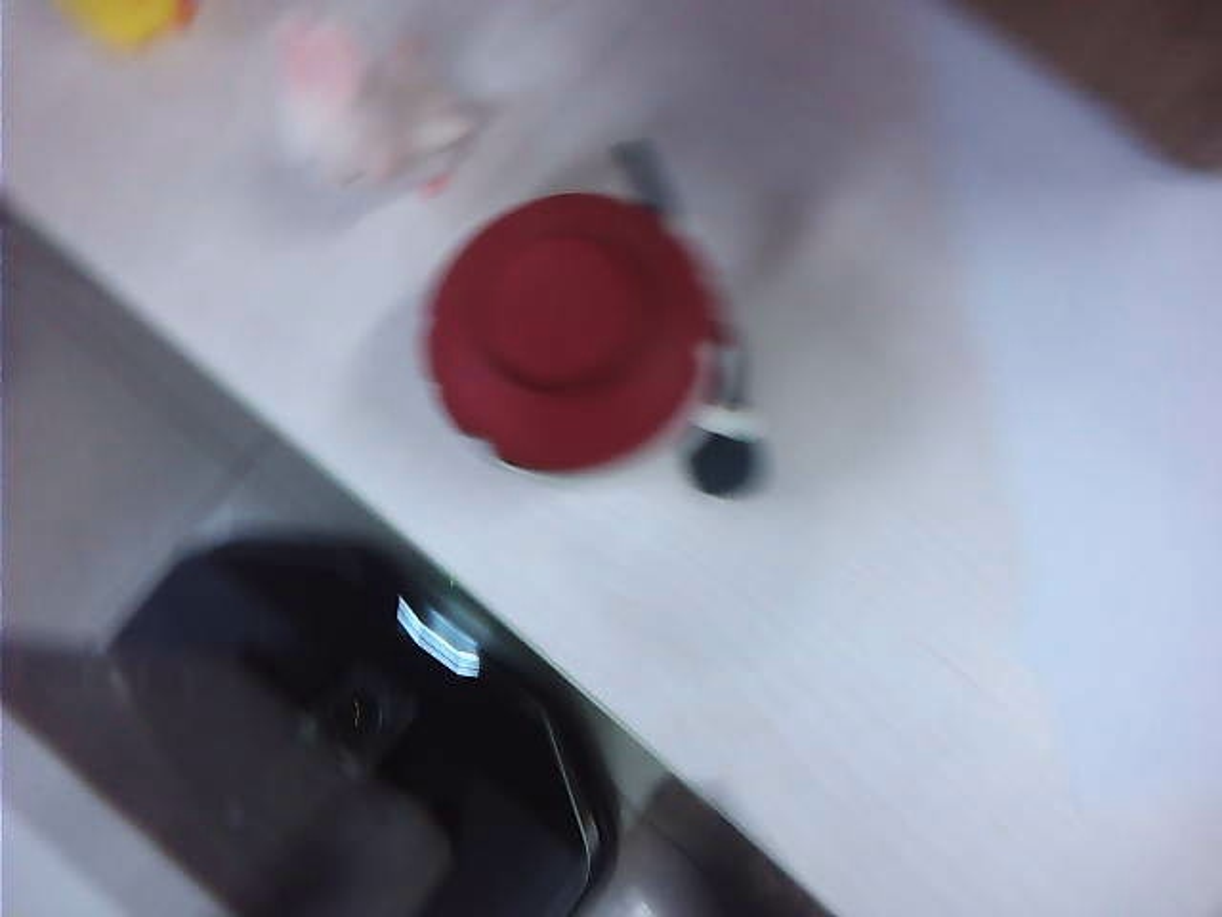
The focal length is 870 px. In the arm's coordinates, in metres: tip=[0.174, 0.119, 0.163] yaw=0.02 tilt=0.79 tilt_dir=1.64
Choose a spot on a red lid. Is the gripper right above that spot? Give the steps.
Red lid: pixel (575, 310)
Spot straight below the gripper: (619, 721)
Gap right in the image ≈ -0.007 m
Gap up in the image ≈ 0.084 m
Image right, in the arm's axes = (cos(yaw), sin(yaw)) = (cos(0.02), sin(0.02)) = (1.000, 0.020)
Image up, in the arm's axes = (-sin(yaw), cos(yaw)) = (-0.020, 1.000)
Move = gap right × image right + gap up × image up = -0.007 × (1.000, 0.020) + 0.084 × (-0.020, 1.000) = (-0.009, 0.084) m
Target = tip + move = (0.174, 0.119) + (-0.009, 0.084) = (0.165, 0.203) m
Length of the move = √((-0.009)² + 0.084²) = 0.084 m
Lined up (within 0.02 m)? 0.084 ≥ 0.02, so no
